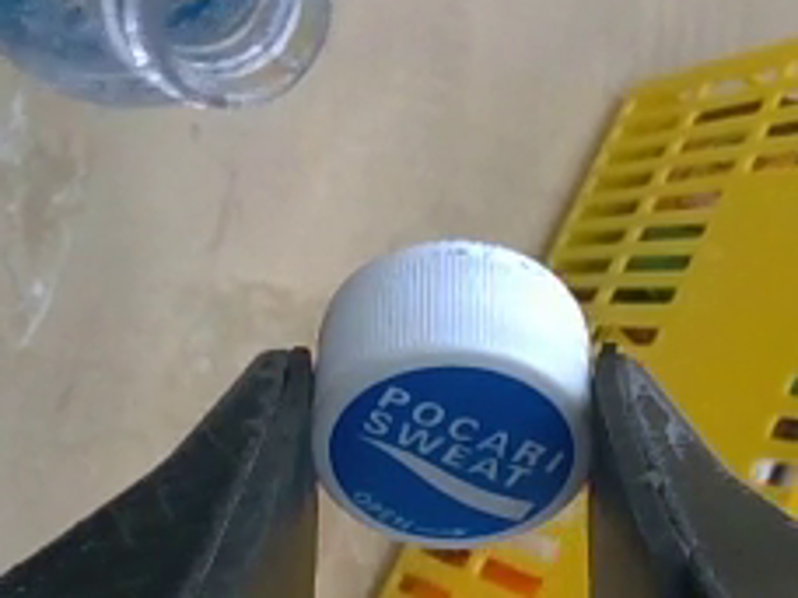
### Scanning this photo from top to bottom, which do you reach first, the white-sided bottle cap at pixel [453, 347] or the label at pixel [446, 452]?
the white-sided bottle cap

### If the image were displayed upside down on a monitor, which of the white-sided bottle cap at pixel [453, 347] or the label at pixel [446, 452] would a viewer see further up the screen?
the label

